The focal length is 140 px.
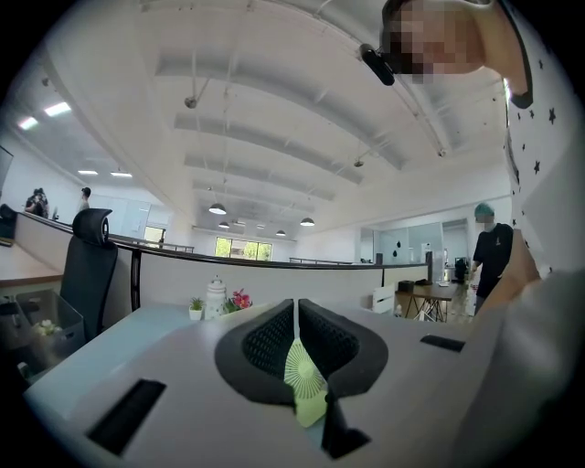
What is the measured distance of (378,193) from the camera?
12.109ft

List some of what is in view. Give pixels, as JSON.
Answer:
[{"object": "fan", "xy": [304, 377]}]

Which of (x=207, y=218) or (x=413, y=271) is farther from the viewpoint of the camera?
(x=207, y=218)

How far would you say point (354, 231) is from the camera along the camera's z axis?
14.732 ft

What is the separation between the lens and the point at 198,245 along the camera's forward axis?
533.8 cm

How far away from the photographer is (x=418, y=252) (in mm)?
3706

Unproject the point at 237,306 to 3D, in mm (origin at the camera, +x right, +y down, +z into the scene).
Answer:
(-206, 275, 454)

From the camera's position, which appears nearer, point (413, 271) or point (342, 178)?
point (413, 271)

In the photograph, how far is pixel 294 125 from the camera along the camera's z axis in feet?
8.215

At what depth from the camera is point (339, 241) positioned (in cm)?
498.9

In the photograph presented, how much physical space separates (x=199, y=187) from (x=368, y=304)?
5.938 m

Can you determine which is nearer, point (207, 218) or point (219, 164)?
point (219, 164)

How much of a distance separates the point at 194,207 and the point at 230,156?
3219 mm

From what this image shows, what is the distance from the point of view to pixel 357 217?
169.92 inches

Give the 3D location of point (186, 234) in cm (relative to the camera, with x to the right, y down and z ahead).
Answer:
(-461.5, 8.5, 515.3)

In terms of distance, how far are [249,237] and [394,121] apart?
601.0 cm

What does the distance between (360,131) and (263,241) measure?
516.8cm

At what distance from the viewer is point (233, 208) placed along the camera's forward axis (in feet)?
20.029
